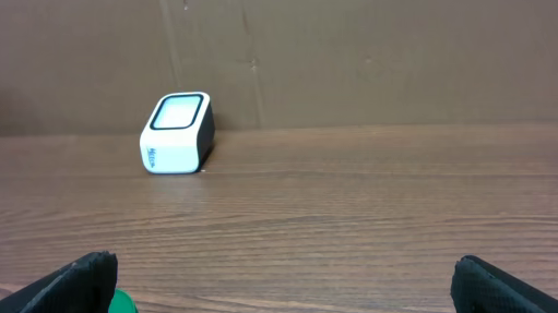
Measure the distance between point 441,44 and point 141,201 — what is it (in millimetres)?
493

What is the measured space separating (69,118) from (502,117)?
0.810m

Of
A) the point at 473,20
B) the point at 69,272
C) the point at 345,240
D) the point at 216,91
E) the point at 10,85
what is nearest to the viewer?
the point at 69,272

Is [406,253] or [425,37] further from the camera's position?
[425,37]

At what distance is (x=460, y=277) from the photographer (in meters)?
0.091

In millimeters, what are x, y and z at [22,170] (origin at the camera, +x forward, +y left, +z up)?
(604, 434, -24)

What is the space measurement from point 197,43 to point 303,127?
235 millimetres

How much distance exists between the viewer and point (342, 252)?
35.4 centimetres

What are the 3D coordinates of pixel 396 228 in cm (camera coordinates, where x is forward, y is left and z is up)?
(37.6, -12.5, -7.6)

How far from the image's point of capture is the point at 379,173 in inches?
18.62

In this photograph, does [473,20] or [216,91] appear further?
[216,91]

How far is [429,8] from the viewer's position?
50.9cm

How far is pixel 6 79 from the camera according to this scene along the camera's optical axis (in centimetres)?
71.4

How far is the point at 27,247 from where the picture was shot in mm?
417

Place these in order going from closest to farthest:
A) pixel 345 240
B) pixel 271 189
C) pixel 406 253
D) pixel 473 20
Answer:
pixel 406 253
pixel 345 240
pixel 271 189
pixel 473 20

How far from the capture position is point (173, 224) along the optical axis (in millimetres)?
426

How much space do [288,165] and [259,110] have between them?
15.8cm

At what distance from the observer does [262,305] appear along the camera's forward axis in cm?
30.9

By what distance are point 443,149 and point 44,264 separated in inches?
20.62

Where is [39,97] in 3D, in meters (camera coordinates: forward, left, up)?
(0.719, 0.486, 0.120)

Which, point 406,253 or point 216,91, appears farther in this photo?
point 216,91

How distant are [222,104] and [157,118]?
5.32 inches

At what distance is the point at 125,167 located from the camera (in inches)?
22.58
